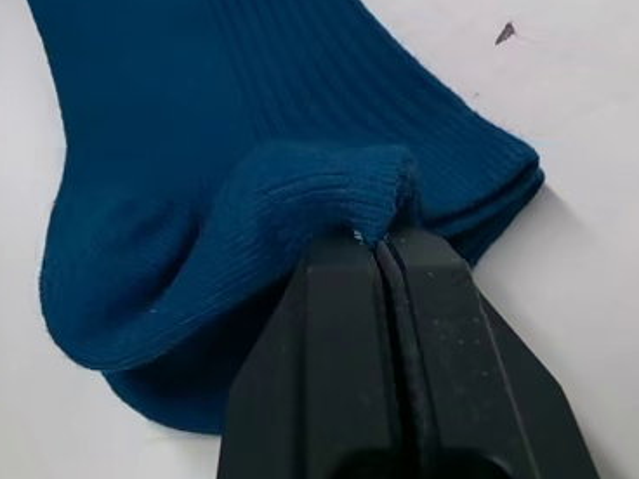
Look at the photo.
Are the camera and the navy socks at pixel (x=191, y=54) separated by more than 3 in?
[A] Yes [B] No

A

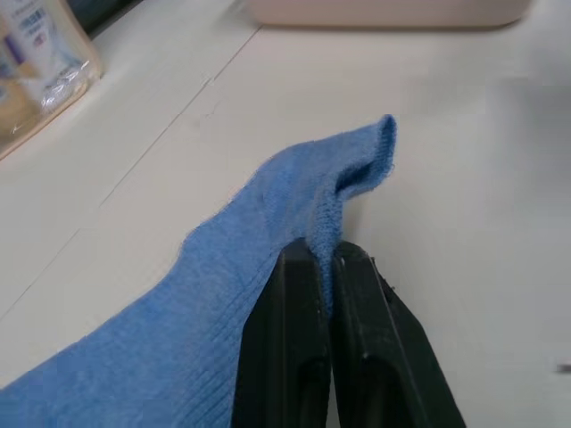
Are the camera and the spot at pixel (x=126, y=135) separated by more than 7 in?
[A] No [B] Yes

B

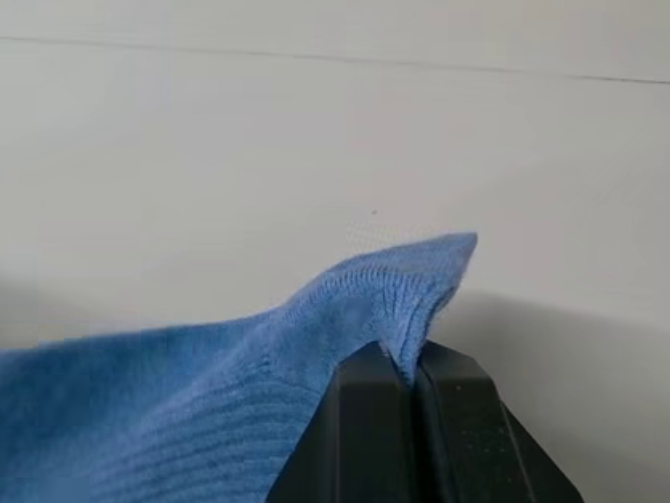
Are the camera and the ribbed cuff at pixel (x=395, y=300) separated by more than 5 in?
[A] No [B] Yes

A

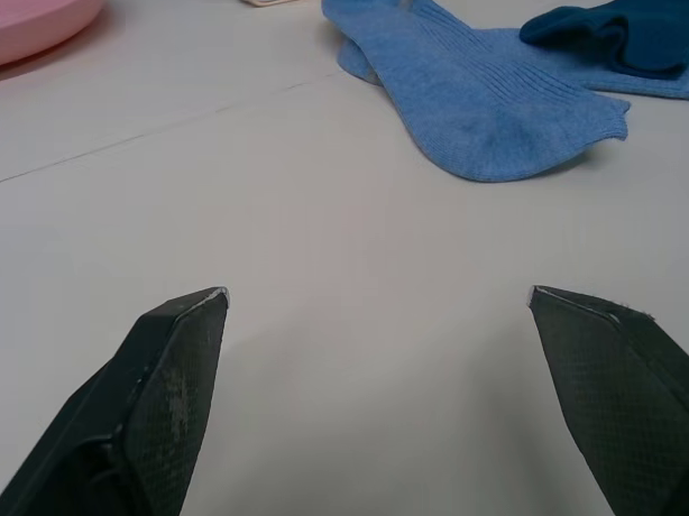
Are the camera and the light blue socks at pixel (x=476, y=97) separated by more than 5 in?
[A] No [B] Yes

B

